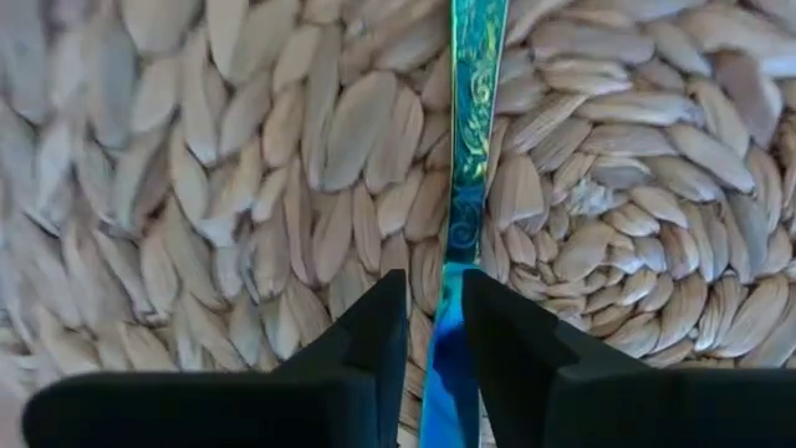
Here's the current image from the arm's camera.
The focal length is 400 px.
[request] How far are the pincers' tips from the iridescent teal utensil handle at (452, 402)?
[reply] Approx. 4.3 centimetres
